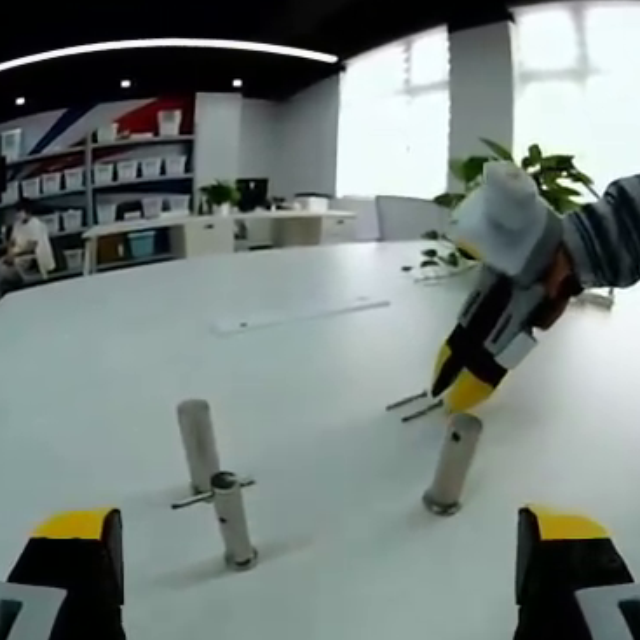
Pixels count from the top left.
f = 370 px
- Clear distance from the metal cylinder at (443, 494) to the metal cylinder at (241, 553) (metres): 0.106
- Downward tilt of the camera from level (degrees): 20
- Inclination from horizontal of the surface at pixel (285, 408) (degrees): 0
